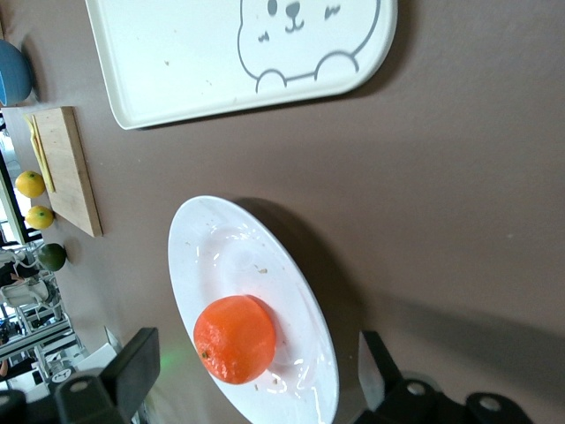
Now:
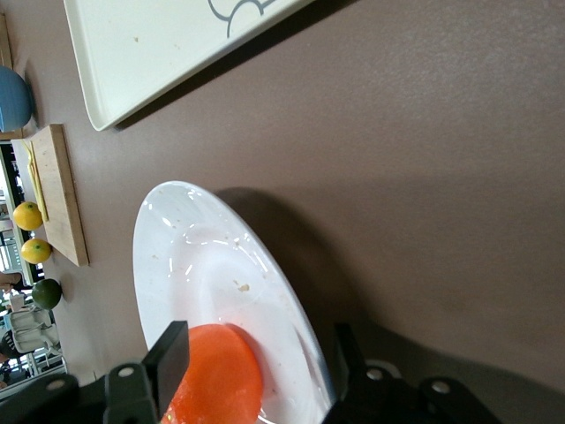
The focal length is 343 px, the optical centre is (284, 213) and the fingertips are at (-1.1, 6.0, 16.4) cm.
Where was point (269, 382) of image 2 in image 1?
[280, 336]
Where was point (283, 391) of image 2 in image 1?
[291, 342]
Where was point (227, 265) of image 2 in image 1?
[248, 253]
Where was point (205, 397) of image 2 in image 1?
[239, 347]
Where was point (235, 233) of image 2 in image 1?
[257, 233]
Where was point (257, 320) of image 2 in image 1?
[272, 293]
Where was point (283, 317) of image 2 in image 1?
[294, 293]
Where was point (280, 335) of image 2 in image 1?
[290, 305]
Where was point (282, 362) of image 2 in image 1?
[291, 323]
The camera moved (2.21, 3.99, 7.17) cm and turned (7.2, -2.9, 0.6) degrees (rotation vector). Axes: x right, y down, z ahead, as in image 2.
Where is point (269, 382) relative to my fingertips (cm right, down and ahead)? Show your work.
In image 1: (280, 336)
Lens distortion: small
Without the rotation = (280, 336) rotated by (-7.2, 2.9, -0.6) degrees = (299, 387)
Parallax in x = 299 - 269 = 30 px
Pixels from centre = 299 - 284 = 15 px
Depth = (focal length * move right - pixels from centre * move ahead) / parallax = (343 * 2.21 - 15 * 7.17) / 30 = (758.03 - 107.55) / 30 = 650.48 / 30 = 21.7 cm
Right of the camera = (x - centre x) * depth / focal length = (269 - 284) * 21.7 / 343 = -0.9 cm
Down from the camera = (y - centre y) * depth / focal length = (382 - 213) * 21.7 / 343 = 10.7 cm
Offset = (right, down, depth) - fingertips = (-0.9, 10.7, 21.7) - (-1.1, 6.0, 16.4) = (0.2, 4.7, 5.3) cm
Is that point where the fingertips would close? no
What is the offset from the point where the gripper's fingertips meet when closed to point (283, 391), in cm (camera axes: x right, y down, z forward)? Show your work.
In image 1: (291, 342)
Lens distortion: small
Without the rotation = (291, 342) rotated by (-7.2, 2.9, -0.6) degrees = (311, 394)
Parallax in x = 311 - 283 = 28 px
Pixels from centre = 311 - 284 = 27 px
Depth = (focal length * move right - pixels from centre * move ahead) / parallax = (343 * 2.21 - 27 * 7.17) / 28 = (758.03 - 193.59) / 28 = 564.44 / 28 = 20.2 cm
Right of the camera = (x - centre x) * depth / focal length = (283 - 284) * 20.2 / 343 = -0.1 cm
Down from the camera = (y - centre y) * depth / focal length = (391 - 213) * 20.2 / 343 = 10.5 cm
Offset = (right, down, depth) - fingertips = (-0.1, 10.5, 20.2) - (-1.1, 6.0, 16.4) = (1.0, 4.5, 3.8) cm
Is that point where the fingertips would close? no
